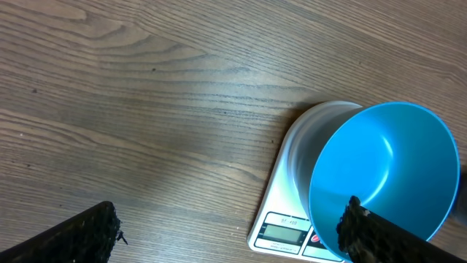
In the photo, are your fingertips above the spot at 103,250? yes
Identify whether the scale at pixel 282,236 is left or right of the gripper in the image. right
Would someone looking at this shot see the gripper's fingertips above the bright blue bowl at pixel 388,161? no
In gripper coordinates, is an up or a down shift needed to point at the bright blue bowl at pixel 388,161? down
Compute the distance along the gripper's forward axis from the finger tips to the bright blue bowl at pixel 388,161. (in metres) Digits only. 0.176
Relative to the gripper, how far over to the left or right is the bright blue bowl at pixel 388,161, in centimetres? right 19.3
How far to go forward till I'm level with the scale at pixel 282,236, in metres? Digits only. 0.149
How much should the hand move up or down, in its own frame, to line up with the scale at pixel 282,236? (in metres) down 0.189
